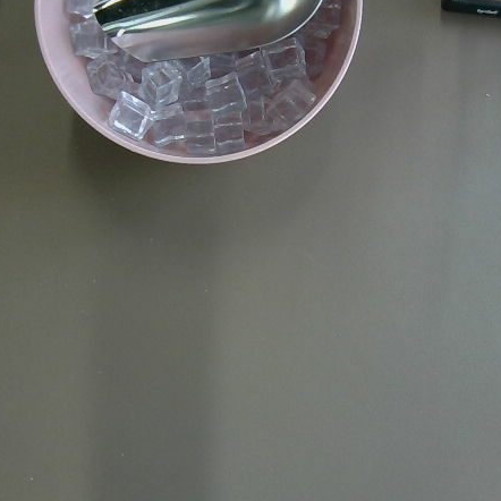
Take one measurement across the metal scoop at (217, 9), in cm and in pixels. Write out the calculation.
Physical size ≈ 13.6 cm
Endpoints: (94, 9), (316, 9)
Size in the image = 316 − 94 = 222 px
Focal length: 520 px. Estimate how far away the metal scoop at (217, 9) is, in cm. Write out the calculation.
Depth = focal length × physical size / size in the image = 520 × 13.6 / 222 = 31.9 cm
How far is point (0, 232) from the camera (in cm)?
40.3
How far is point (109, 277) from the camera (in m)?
0.400
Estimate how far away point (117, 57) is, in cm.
34.9
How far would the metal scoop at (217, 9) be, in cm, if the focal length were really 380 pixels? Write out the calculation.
Depth = focal length × physical size / size in the image = 380 × 13.6 / 222 = 23.3 cm
